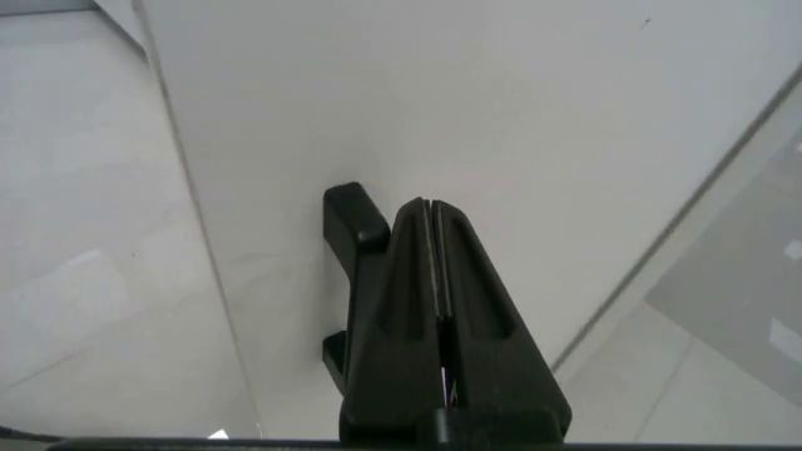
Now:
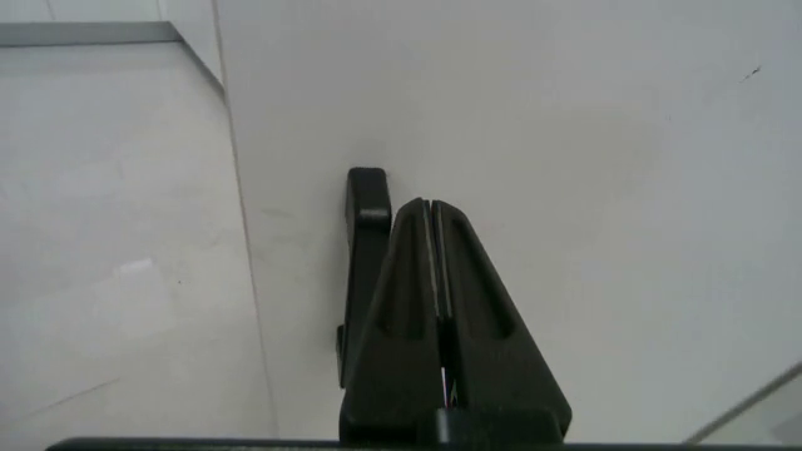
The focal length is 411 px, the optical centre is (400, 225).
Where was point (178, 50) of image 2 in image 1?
[95, 19]
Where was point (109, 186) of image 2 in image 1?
[43, 167]
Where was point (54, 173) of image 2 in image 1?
out of view
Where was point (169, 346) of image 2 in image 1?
[134, 315]
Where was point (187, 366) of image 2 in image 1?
[155, 331]
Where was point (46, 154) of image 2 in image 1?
out of view
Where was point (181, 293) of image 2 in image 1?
[138, 265]
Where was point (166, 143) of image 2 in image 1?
[97, 119]
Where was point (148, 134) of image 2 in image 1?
[76, 111]
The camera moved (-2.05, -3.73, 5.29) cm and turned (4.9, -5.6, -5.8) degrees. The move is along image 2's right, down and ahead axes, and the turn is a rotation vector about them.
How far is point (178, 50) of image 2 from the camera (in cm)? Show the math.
Same point in image 1: (95, 19)
Lens distortion: small
Without the rotation = (95, 19) rotated by (-4.9, 5.6, 5.8) degrees = (181, 47)
Parallax in x = 181 - 178 = 3 px, too small to triangulate
Depth by eye ≈ 166.5 cm
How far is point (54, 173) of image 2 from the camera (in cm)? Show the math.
Same point in image 1: out of view, so can't triangulate
Depth by eye ≈ 104.8 cm
